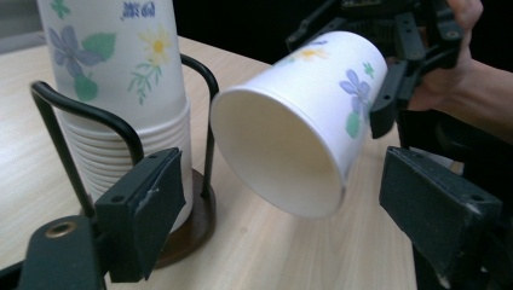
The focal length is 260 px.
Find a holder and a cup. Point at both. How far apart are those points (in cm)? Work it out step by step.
Holder: at (191, 235), depth: about 20.4 cm
Cup: at (289, 117), depth: about 9.1 cm
Offset in the image plane: about 10.1 cm
Depth offset = 20.4 - 9.1 = 11.3 cm
Distance = sqrt(offset in the image plane^2 + depth offset^2) = sqrt(10.1^2 + 11.3^2) = 15.2 cm
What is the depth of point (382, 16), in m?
0.179
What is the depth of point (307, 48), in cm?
12.4
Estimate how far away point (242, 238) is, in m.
0.223
